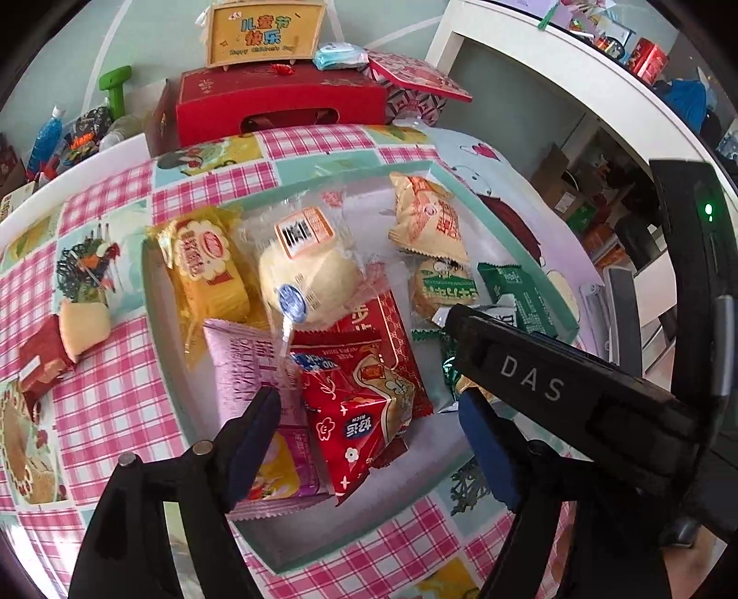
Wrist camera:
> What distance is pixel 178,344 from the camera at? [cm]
Maybe 15.8 cm.
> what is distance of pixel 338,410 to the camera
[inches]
4.7 in from the camera.
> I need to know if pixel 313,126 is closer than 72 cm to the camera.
yes
